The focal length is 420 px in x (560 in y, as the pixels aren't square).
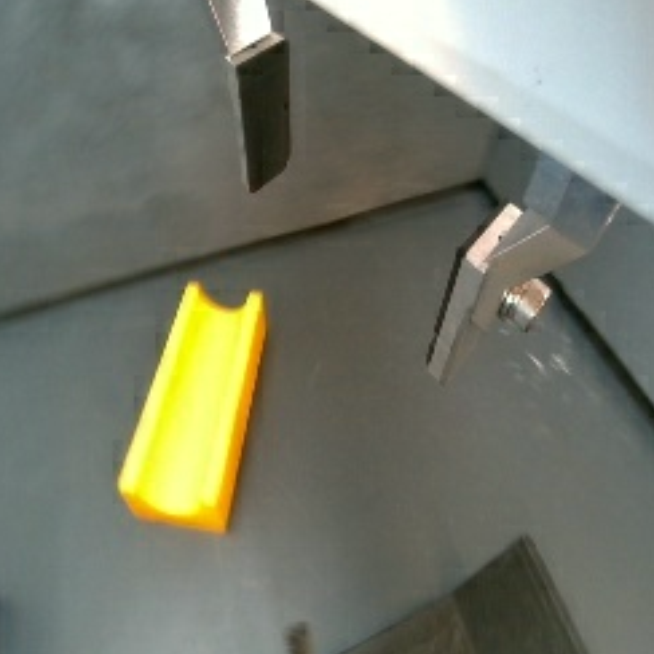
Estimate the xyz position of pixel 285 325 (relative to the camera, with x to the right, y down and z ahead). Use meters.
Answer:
(-0.027, -0.001, 0.278)

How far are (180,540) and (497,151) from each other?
0.313 m

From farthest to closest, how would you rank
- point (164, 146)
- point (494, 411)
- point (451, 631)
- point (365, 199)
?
point (365, 199)
point (164, 146)
point (494, 411)
point (451, 631)

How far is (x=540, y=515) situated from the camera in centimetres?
21.8

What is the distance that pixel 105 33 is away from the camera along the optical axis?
0.268 metres

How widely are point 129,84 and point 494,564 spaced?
0.298 metres

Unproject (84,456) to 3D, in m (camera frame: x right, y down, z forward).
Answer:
(-0.135, 0.054, 0.228)

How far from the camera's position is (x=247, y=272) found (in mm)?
301

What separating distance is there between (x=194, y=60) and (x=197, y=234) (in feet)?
0.287

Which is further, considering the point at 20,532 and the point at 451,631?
the point at 20,532

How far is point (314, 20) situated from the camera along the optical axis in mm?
300

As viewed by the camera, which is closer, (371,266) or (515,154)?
(371,266)

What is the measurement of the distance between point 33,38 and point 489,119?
12.85 inches

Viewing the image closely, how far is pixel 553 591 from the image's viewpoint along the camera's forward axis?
16.6 centimetres

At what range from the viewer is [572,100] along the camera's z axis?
0.064m

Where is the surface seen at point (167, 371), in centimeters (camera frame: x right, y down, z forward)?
(-8.7, 1.8, 22.6)

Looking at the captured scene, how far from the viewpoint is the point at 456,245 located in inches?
12.60

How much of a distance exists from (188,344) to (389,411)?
0.121 meters

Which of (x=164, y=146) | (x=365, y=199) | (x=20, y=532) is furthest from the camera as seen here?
(x=365, y=199)

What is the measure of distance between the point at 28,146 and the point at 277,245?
16.7 centimetres

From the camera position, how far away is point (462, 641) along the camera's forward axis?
0.183 meters

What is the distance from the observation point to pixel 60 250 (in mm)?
274

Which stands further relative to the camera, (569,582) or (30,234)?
(30,234)
